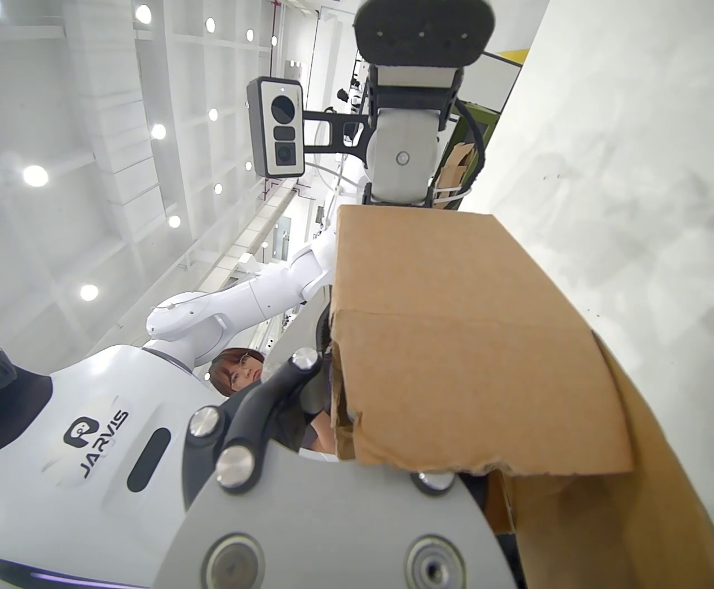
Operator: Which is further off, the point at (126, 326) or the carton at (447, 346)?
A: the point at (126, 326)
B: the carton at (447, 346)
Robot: A
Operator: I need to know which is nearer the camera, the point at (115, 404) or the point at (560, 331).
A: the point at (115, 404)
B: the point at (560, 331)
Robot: B
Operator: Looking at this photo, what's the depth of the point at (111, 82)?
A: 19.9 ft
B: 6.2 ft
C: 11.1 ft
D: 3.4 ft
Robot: C
